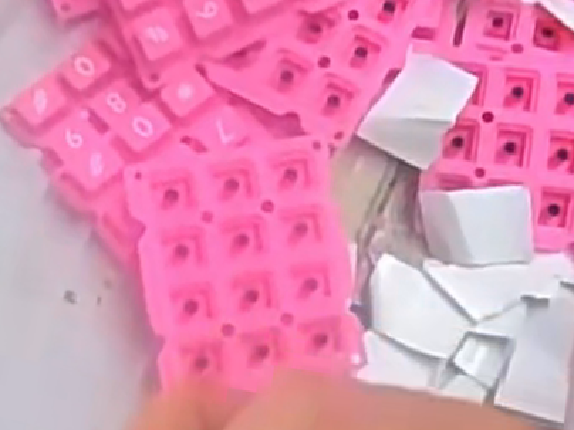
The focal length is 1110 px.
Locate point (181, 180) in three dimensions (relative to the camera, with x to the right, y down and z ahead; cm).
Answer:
(-2.6, -0.8, 27.9)

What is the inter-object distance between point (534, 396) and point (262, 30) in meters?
0.119

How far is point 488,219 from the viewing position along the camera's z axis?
294mm

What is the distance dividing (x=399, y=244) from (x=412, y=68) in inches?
1.91

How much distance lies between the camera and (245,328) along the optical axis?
27.7 cm

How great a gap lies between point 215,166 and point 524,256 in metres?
0.086

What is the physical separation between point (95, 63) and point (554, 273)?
0.136 metres

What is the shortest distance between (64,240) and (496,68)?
0.124 m

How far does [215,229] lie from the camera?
0.277 meters

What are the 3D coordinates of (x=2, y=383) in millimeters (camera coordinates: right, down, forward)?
(-73, 44, 294)

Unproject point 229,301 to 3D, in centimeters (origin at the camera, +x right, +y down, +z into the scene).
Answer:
(-1.4, 2.1, 27.7)

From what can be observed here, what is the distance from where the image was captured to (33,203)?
0.998 feet

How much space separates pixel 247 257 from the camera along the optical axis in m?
0.278

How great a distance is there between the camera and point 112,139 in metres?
0.297

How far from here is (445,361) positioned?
0.961ft

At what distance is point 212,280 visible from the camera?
277 millimetres

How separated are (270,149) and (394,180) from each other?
0.139ft

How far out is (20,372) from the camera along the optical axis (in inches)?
11.60
